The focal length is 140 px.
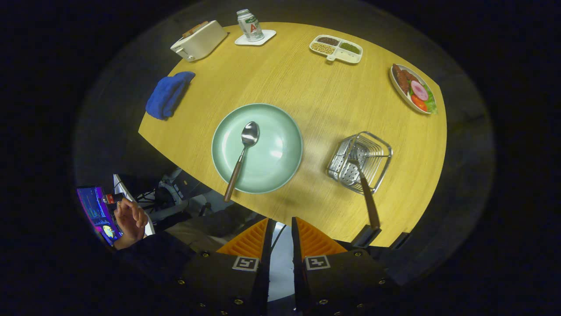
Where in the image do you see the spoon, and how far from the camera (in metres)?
[242,158], 0.300 metres

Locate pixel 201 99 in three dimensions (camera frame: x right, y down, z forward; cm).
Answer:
(-24.7, -22.1, 34.2)

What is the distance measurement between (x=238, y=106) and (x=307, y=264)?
1.224ft

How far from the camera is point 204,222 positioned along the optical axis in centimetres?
43.5

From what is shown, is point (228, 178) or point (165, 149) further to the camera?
point (165, 149)

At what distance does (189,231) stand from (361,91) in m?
0.670

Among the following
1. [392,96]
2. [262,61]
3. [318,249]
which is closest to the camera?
[318,249]

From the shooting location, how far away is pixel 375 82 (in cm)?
27.8

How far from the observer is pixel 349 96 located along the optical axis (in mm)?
290

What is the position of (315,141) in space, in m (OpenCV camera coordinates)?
(0.068, -0.055, 0.301)

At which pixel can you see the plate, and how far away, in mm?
(280, 131), 304 mm

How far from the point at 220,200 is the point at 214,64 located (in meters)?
1.095

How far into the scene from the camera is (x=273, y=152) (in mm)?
309

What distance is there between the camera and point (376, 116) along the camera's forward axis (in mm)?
281

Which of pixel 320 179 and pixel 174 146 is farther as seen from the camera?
pixel 174 146

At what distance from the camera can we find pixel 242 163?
0.317 m

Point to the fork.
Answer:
(364, 184)

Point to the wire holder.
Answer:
[380,151]

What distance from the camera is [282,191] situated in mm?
309

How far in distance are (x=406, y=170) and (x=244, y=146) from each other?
16.00 inches

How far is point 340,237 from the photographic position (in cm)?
28.9
